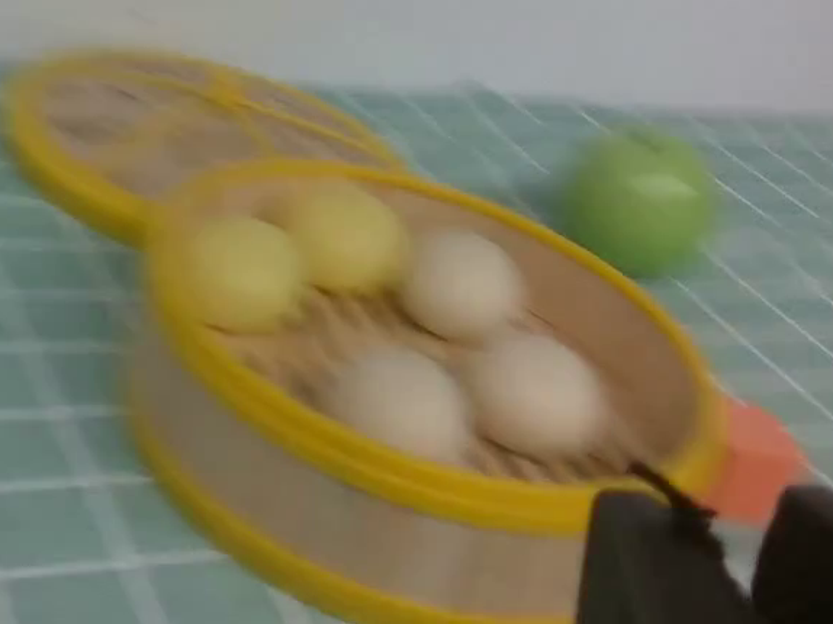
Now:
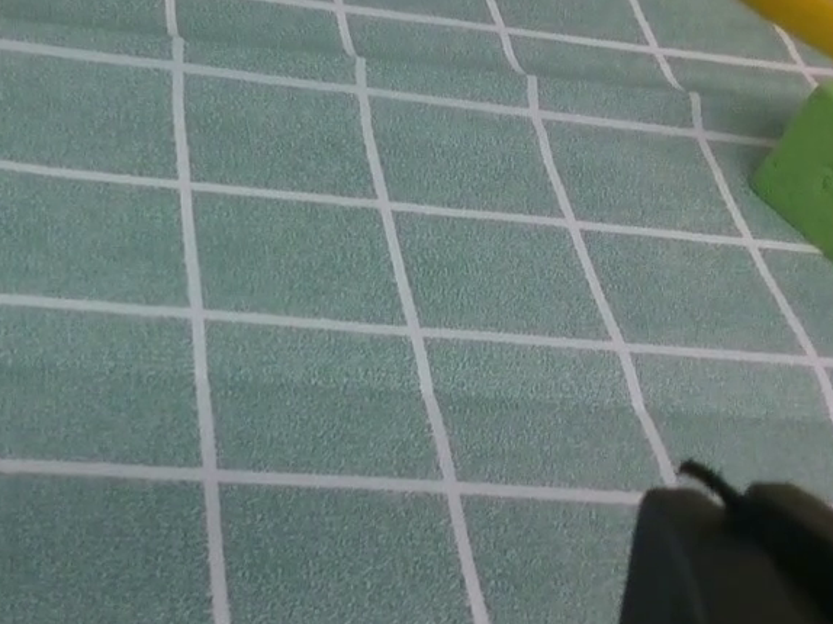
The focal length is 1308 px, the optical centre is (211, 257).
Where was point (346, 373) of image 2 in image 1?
out of view
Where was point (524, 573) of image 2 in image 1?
out of view
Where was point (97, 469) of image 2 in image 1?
out of view
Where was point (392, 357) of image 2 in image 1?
out of view
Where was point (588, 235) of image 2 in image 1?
out of view
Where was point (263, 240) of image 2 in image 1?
out of view
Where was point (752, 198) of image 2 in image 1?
out of view
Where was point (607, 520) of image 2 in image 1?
out of view
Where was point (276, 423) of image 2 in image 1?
out of view
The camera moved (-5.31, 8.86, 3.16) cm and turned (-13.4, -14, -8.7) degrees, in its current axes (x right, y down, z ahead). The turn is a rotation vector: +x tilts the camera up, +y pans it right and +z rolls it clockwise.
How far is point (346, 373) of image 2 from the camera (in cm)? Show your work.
Match in image 1: out of view, so can't triangulate
Depth ≈ 26.0 cm
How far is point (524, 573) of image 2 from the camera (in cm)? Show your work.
Match in image 1: out of view, so can't triangulate
Depth ≈ 23.7 cm
